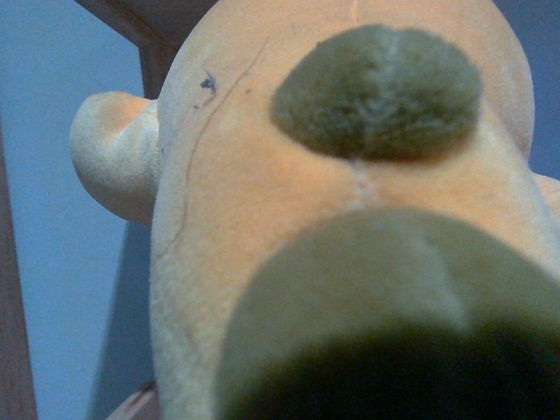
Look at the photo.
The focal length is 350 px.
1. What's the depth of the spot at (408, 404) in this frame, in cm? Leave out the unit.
6.3
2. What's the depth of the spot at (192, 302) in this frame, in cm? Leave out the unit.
7.6
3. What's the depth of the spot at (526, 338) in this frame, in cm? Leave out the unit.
6.4
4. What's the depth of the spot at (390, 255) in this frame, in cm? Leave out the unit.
6.9
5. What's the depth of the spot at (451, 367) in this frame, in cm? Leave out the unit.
6.3
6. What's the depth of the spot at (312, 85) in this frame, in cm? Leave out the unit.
7.8
